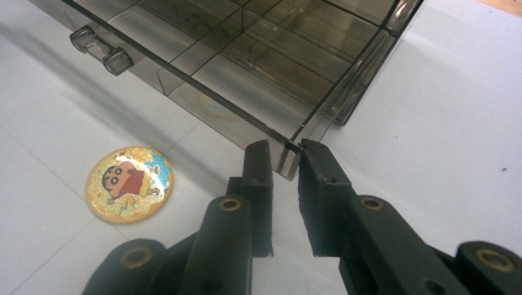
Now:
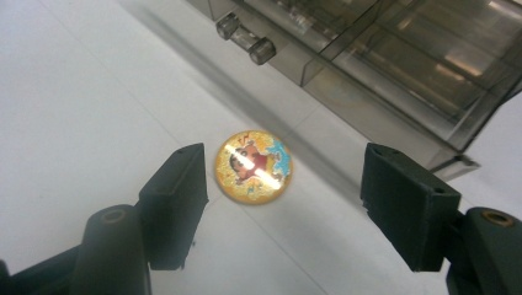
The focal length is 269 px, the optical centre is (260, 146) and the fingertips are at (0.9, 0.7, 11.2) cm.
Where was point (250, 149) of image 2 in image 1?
[126, 165]
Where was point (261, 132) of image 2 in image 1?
[140, 147]
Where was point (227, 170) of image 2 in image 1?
[98, 190]
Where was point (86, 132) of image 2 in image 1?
out of view
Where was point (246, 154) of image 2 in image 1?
[121, 171]
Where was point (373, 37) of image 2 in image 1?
[252, 48]
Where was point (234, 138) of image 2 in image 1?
[109, 156]
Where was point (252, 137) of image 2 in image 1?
[129, 153]
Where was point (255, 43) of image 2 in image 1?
[108, 54]
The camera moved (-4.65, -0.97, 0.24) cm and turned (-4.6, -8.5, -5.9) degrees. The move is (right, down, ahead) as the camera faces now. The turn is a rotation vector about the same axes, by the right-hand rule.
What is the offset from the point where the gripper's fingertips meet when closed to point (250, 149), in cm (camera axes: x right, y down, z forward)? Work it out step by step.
In image 1: (126, 165)
Lens distortion: small
With the camera's turn undone = (126, 165) rotated by (4.6, 8.5, 5.9) degrees = (173, 132)
Parallax in x = 173 - 250 = -77 px
Pixels from centre = 173 - 260 = -87 px
Depth = (focal length * move right - pixels from centre * move ahead) / parallax = (269 * (-4.65) - (-87) * 0.24) / (-77) = (-1250.85 - (-20.88)) / (-77) = -1229.97 / (-77) = 16.0 cm
Right of the camera = (x - centre x) * depth / focal length = (250 - 260) * 16.0 / 269 = -0.6 cm
Down from the camera = (y - centre y) * depth / focal length = (149 - 146) * 16.0 / 269 = 0.2 cm
Offset = (right, down, depth) - fingertips = (-0.6, 0.2, 16.0) - (0.9, 0.7, 11.2) = (-1.5, -0.5, 4.8) cm
Is that point where the fingertips would close? no
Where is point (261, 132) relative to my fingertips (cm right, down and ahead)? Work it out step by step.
In image 1: (140, 147)
Lens distortion: small
With the camera's turn undone = (140, 147) rotated by (4.6, 8.5, 5.9) degrees = (186, 116)
Parallax in x = 186 - 261 = -75 px
Pixels from centre = 186 - 260 = -74 px
Depth = (focal length * move right - pixels from centre * move ahead) / parallax = (269 * (-4.65) - (-74) * 0.24) / (-75) = (-1250.85 - (-17.76)) / (-75) = -1233.09 / (-75) = 16.4 cm
Right of the camera = (x - centre x) * depth / focal length = (261 - 260) * 16.4 / 269 = 0.1 cm
Down from the camera = (y - centre y) * depth / focal length = (132 - 146) * 16.4 / 269 = -0.9 cm
Offset = (right, down, depth) - fingertips = (0.1, -0.9, 16.4) - (0.9, 0.7, 11.2) = (-0.8, -1.6, 5.2) cm
Is that point where the fingertips would close? no
